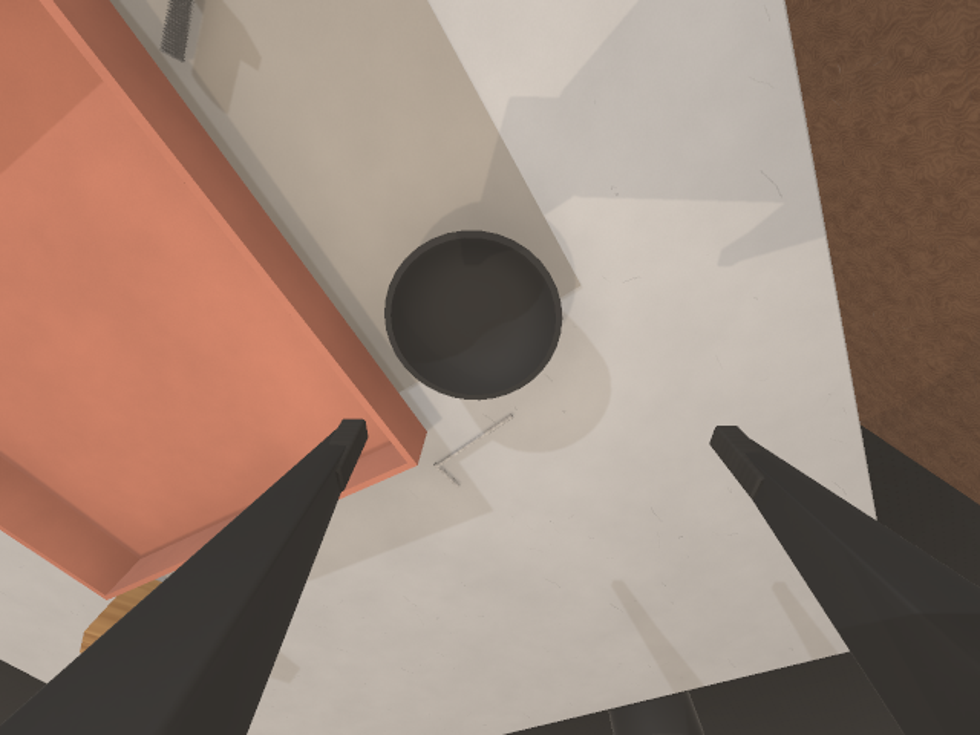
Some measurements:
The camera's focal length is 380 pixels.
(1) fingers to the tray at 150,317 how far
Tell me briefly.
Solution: roughly 22.1 cm
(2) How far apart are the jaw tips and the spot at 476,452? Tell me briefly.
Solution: It measures 13.4 cm.
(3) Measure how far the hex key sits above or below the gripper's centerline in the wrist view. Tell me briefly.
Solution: Move 8.5 cm down.
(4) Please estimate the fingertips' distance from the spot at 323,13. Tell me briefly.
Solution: It's 18.2 cm.
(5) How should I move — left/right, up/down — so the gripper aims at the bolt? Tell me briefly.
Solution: Slide 13.7 cm to the left and 11.9 cm up.
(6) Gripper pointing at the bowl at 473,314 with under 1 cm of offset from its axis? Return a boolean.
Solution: False
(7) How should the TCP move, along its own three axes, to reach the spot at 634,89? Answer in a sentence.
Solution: It's 4.5 cm to the right, 10.1 cm up and 10.2 cm forward.
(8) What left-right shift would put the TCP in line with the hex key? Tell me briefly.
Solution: It's 3.3 cm to the left.
